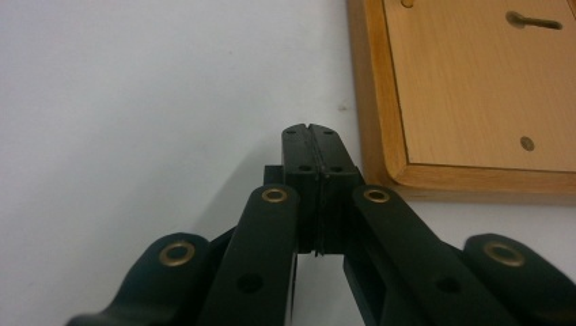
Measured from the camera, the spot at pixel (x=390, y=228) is 6.4 centimetres away.
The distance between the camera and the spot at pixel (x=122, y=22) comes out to 13.4 centimetres.
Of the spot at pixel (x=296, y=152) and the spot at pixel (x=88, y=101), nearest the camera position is the spot at pixel (x=296, y=152).
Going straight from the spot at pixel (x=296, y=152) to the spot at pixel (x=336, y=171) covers 1.6 centimetres.
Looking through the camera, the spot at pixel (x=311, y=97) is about 13.4 centimetres away.
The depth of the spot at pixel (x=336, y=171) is 8.1 centimetres.
